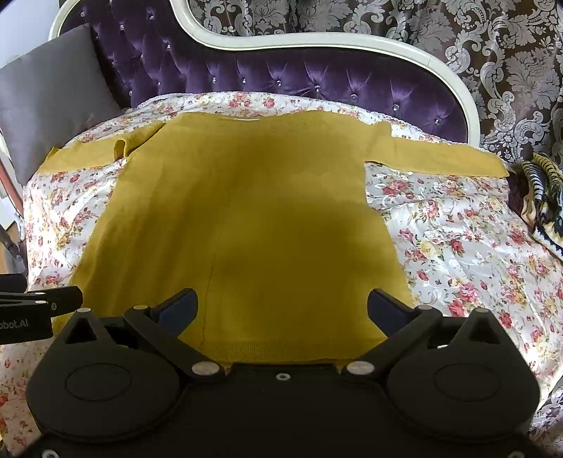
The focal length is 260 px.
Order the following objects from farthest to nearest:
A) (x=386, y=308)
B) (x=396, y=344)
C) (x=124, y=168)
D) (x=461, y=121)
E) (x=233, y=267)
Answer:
1. (x=461, y=121)
2. (x=124, y=168)
3. (x=233, y=267)
4. (x=386, y=308)
5. (x=396, y=344)

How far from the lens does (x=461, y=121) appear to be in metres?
0.458

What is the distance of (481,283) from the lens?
0.819 feet

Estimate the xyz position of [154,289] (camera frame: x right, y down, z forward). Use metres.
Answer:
(-0.129, 0.060, 0.232)

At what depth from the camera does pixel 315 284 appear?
236 mm

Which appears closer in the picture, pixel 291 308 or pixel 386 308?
pixel 386 308

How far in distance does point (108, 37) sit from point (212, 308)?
83.9cm

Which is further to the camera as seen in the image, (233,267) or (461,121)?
(461,121)

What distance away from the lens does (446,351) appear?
0.055 m

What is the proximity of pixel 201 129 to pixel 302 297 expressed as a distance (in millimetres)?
380

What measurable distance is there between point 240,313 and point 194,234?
0.112m

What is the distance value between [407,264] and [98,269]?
1.138 ft

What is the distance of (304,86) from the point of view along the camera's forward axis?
537 mm

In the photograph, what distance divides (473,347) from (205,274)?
0.232m

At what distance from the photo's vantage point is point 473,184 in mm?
391

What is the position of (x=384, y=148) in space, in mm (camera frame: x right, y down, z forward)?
(174, -140, 415)

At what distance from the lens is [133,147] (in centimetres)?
40.3

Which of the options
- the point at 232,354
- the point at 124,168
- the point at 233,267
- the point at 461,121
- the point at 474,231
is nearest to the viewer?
the point at 232,354

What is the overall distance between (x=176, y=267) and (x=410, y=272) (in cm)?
24.7

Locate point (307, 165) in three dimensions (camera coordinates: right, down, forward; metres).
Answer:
(0.034, -0.093, 0.375)

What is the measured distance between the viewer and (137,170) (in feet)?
1.205

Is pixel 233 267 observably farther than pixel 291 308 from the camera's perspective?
Yes

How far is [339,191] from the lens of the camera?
336 millimetres
